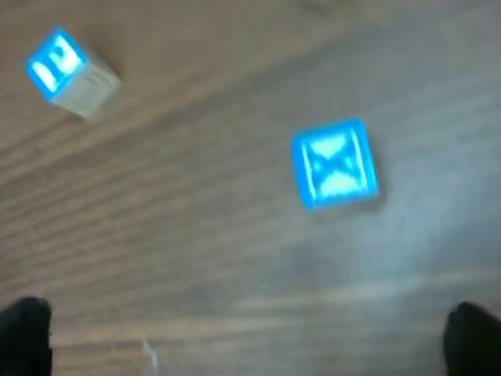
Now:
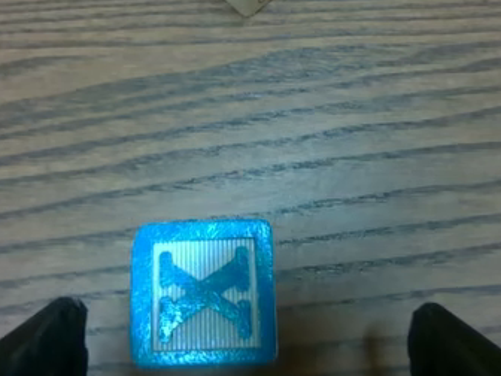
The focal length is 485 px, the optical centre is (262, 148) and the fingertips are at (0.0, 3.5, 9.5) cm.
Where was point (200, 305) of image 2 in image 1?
[332, 171]
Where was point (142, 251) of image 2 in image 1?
[297, 150]
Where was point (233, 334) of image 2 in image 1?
[352, 183]
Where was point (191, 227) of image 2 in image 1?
[320, 132]
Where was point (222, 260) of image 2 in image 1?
[339, 145]
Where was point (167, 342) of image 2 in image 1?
[320, 194]
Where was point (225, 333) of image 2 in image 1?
[348, 183]
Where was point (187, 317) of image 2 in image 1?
[327, 179]
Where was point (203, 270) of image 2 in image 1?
[330, 153]
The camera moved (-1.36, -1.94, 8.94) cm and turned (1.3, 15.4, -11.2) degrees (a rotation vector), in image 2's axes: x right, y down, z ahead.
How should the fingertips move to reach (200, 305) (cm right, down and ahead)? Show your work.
Match in image 1: (332, 171)
Lens distortion: small
Without the rotation = (332, 171) rotated by (-1.3, -15.4, 11.2) degrees = (195, 182)
Parallax in y = 182 - 305 = -123 px
Pixels from centre = 182 - 148 = 34 px
Depth = (focal length * move down - pixels from centre * move ahead) / parallax = (485 * (-1.94) - 34 * 8.94) / (-123) = (-940.9 - 303.96) / (-123) = -1244.86 / (-123) = 10.1 cm
Right of the camera = (x - centre x) * depth / focal length = (200 - 262) * 10.1 / 485 = -1.3 cm
Down from the camera = (y - centre y) * depth / focal length = (305 - 148) * 10.1 / 485 = 3.3 cm
From the fingertips = (right, down, depth) - fingertips = (-1.3, 3.3, 10.1) - (0.0, 3.5, 9.5) = (-1.3, -0.2, 0.6) cm
If I closed now, would that point be between the fingertips? maybe
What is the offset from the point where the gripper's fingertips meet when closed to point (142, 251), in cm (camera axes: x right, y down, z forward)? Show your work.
Match in image 1: (297, 150)
Lens distortion: small
Without the rotation = (297, 150) rotated by (-1.3, -15.4, 11.2) degrees = (164, 155)
Parallax in y = 155 - 251 = -96 px
Pixels from centre = 155 - 148 = 7 px
Depth = (focal length * move down - pixels from centre * move ahead) / parallax = (485 * (-1.94) - 7 * 8.94) / (-96) = (-940.9 - 62.58) / (-96) = -1003.48 / (-96) = 10.5 cm
Right of the camera = (x - centre x) * depth / focal length = (142 - 262) * 10.5 / 485 = -2.6 cm
Down from the camera = (y - centre y) * depth / focal length = (251 - 148) * 10.5 / 485 = 2.2 cm
From the fingertips = (right, down, depth) - fingertips = (-2.6, 2.2, 10.5) - (0.0, 3.5, 9.5) = (-2.6, -1.3, 1.0) cm
If I closed now, would that point be between the fingertips? maybe
